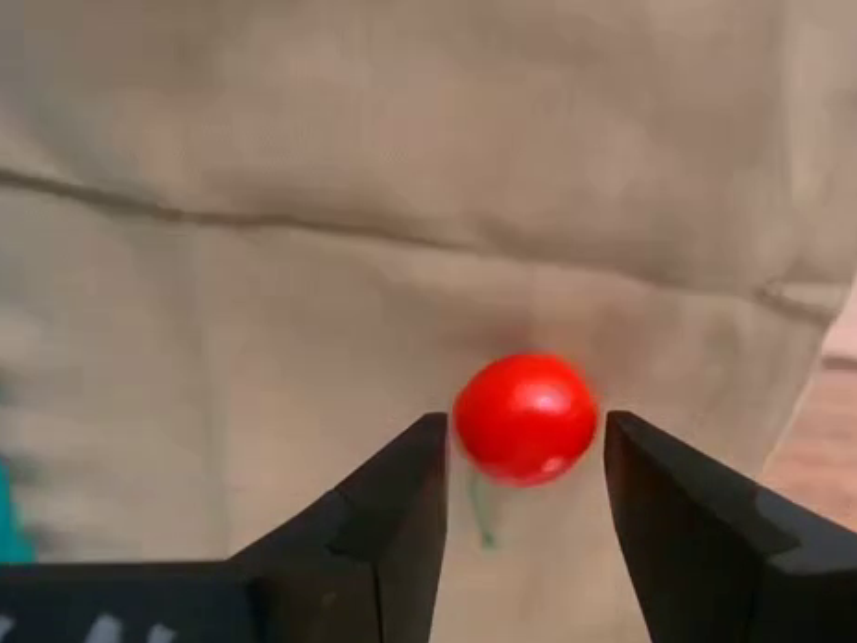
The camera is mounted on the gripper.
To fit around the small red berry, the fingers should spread 2.4 cm.
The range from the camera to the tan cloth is 10.3 cm.
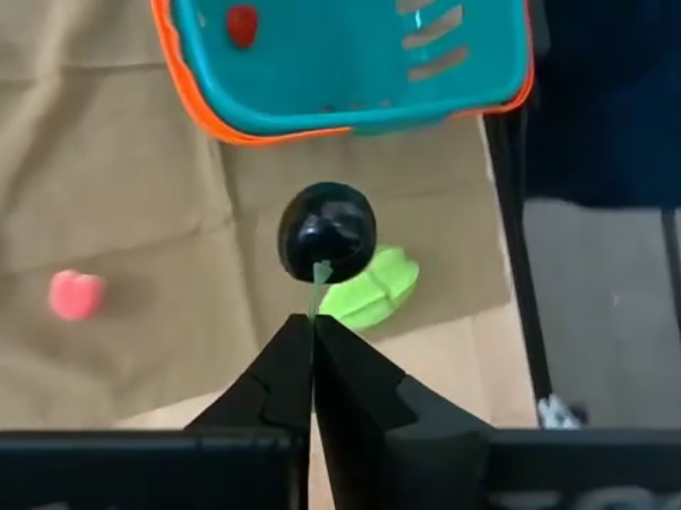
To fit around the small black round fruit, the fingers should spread 2.3 cm.
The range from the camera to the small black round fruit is 10.3 cm.
